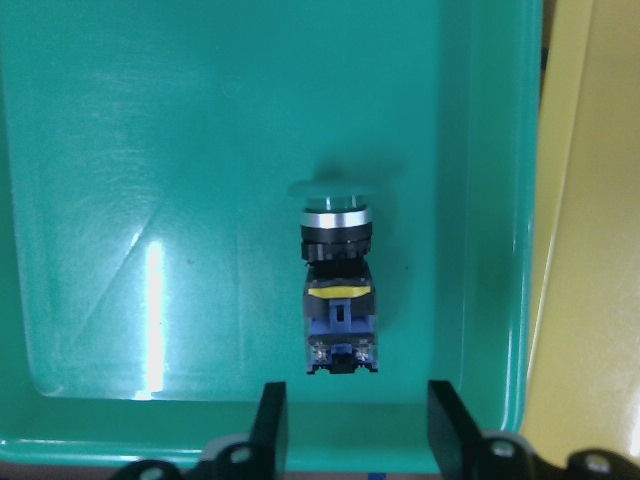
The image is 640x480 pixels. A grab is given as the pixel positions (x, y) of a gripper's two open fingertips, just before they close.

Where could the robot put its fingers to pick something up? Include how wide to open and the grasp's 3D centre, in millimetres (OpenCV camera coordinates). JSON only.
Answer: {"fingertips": [[278, 276], [393, 272]], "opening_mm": 51, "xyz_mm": [6, 15, 206]}

